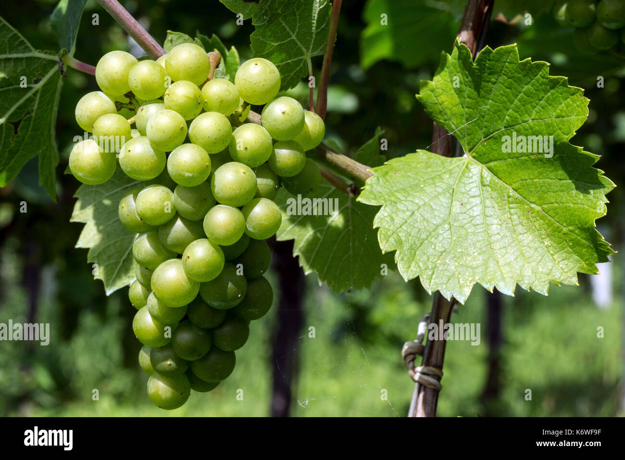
The true width of the bunch of green grapes @ x=194, y=201 is ten centimetres.
The longest side of the bunch of green grapes @ x=194, y=201 is approximately fourteen centimetres.
To fit around the green grape @ x=174, y=283, the fingers should spread two centimetres.
The real-world width of the large sunlit grape leaf @ x=495, y=182 is close to eleven centimetres.
The distance of the bunch of green grapes @ x=194, y=201 from the large sunlit grape leaf @ x=495, y=182 is about thirteen centimetres.
